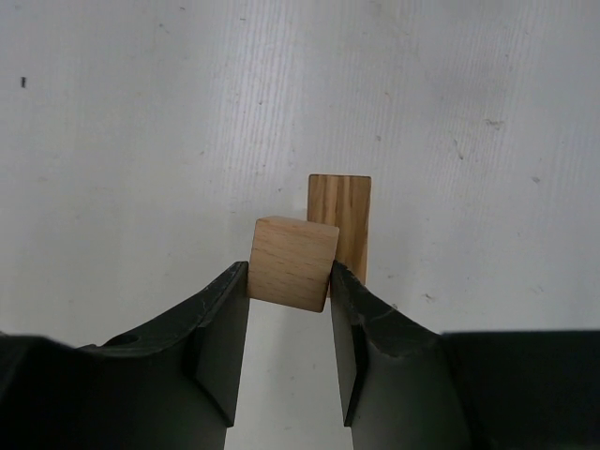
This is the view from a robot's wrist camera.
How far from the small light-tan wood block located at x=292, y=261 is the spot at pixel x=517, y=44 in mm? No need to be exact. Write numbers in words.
Two hundred fifty-four millimetres.
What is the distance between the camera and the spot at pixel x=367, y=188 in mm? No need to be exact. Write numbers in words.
One hundred seventy-six millimetres.
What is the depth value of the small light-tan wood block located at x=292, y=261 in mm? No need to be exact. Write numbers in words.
One hundred thirty-two millimetres.
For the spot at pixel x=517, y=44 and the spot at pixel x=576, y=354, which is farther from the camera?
The spot at pixel x=517, y=44.
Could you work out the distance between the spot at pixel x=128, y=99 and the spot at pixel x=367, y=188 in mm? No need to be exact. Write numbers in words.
One hundred ninety-nine millimetres.
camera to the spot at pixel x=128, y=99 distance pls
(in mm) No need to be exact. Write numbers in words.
Two hundred sixty-eight millimetres.
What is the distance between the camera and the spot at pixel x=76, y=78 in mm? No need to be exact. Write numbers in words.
Two hundred sixty-six millimetres.
